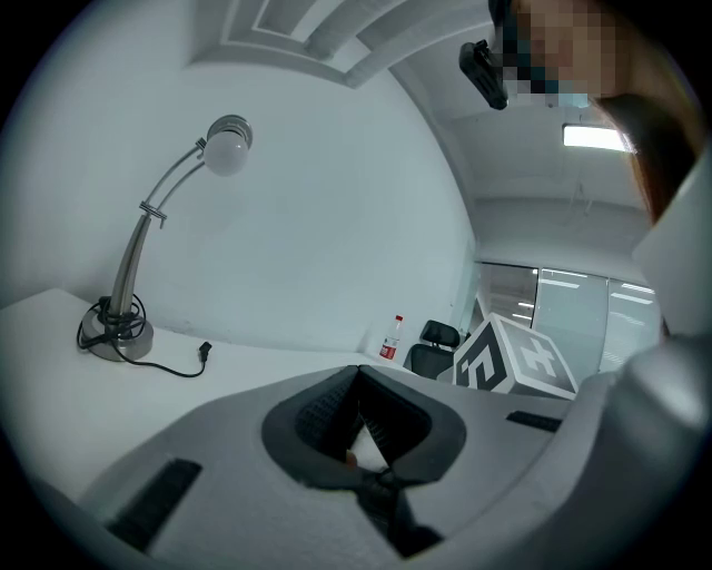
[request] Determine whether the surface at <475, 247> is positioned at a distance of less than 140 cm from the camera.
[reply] No.
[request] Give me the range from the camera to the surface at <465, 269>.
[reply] 181.1 cm.
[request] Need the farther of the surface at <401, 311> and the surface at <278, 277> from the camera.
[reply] The surface at <401, 311>.
